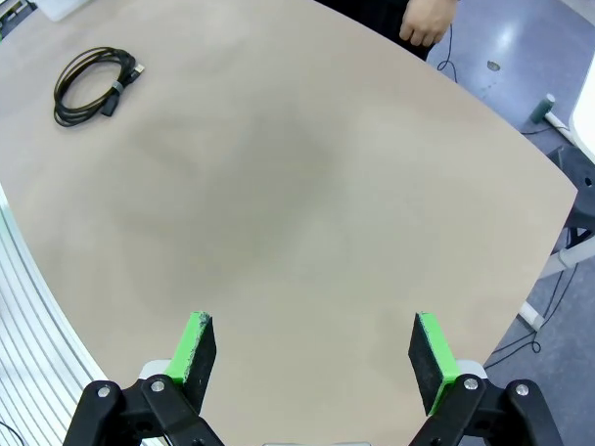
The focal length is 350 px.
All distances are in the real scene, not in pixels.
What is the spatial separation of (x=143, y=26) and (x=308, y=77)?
34.3 cm

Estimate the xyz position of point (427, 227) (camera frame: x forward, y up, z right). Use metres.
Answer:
(0.385, -0.005, 0.148)

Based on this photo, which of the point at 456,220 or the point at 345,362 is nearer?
the point at 345,362

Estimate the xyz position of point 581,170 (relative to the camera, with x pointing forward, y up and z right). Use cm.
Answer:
(91.5, 18.5, 96.4)

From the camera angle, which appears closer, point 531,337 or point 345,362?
point 345,362

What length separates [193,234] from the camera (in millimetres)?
394

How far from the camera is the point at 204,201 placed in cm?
40.7

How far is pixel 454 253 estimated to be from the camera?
14.71 inches

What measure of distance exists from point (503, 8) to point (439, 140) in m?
2.250

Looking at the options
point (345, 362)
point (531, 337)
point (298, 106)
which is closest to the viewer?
point (345, 362)

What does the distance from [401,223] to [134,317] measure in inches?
12.73

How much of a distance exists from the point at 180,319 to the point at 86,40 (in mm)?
573

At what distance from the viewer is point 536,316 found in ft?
3.704

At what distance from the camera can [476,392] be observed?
0.275ft

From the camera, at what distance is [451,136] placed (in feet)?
1.391

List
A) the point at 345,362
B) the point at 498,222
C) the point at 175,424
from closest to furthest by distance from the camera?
the point at 175,424
the point at 345,362
the point at 498,222

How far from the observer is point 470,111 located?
437 mm

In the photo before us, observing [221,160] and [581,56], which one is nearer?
[221,160]

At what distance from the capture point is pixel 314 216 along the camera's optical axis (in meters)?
0.395

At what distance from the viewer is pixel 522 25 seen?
5.621ft

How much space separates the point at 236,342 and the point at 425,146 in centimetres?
32.4

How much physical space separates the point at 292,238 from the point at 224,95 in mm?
227

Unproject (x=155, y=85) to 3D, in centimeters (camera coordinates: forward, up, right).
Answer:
(47.7, 20.8, -21.5)
